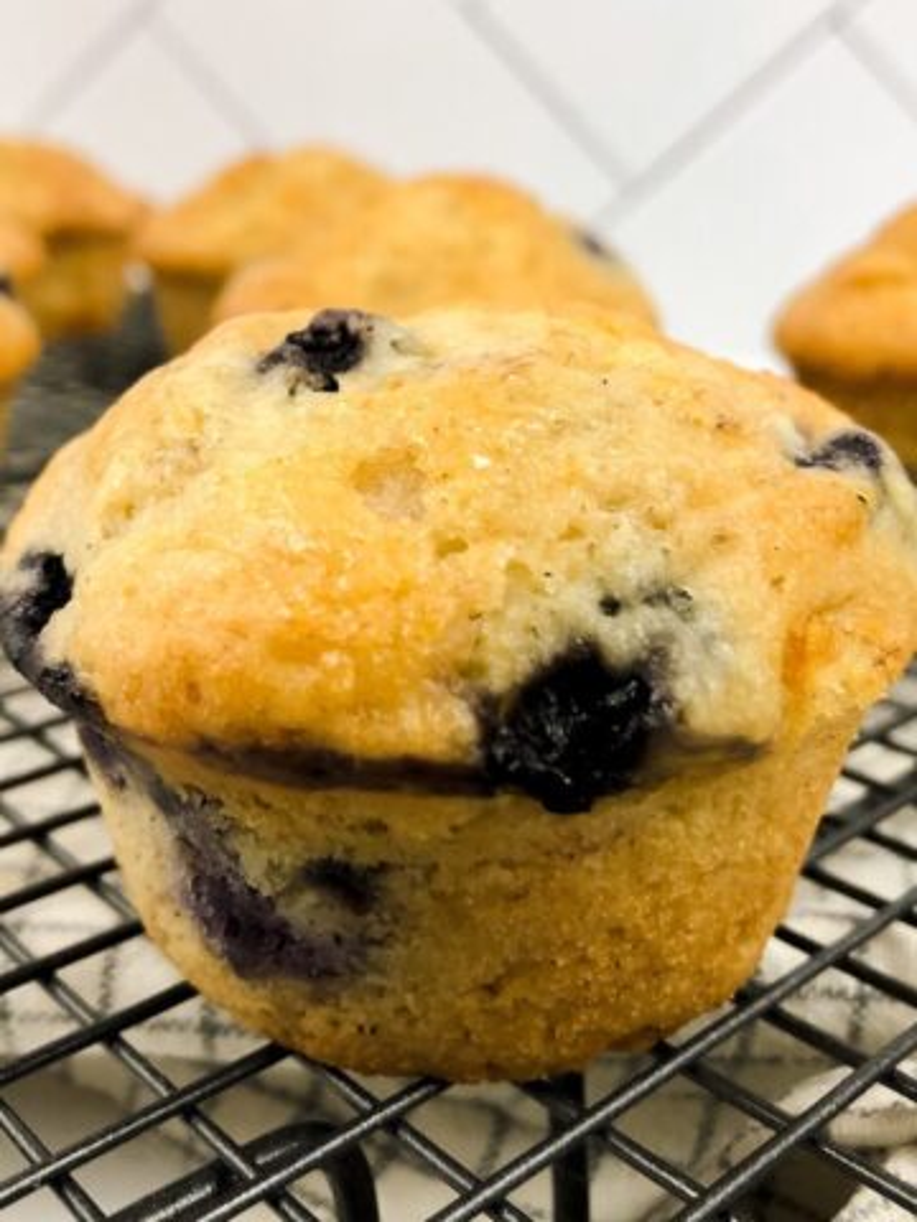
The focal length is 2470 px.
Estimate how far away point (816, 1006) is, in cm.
24.1
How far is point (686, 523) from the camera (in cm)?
22.1
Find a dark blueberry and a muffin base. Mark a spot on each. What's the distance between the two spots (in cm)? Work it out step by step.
Dark blueberry: at (574, 731), depth ≈ 21.2 cm
Muffin base: at (497, 912), depth ≈ 22.3 cm
Difference across the image ≈ 1.8 cm
Depth difference = 22.3 − 21.2 = 1.1 cm
Total distance = √(difference across the image² + depth difference²) = √(1.8² + 1.1²) = 2.1 cm
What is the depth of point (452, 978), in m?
0.226
